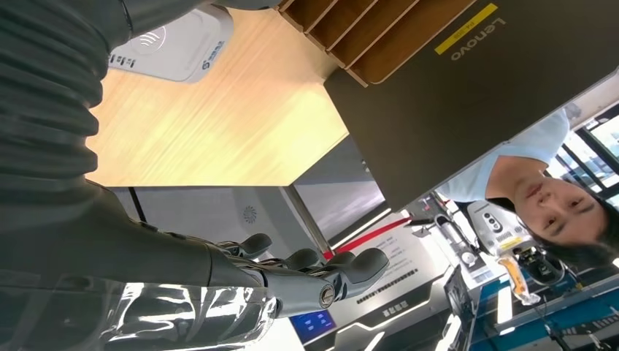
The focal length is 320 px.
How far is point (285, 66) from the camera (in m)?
0.420
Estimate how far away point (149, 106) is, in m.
0.354
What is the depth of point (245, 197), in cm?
166.8
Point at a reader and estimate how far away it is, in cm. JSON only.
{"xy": [179, 43], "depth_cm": 27.6}
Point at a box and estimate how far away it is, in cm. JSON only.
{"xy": [366, 30], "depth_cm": 26.0}
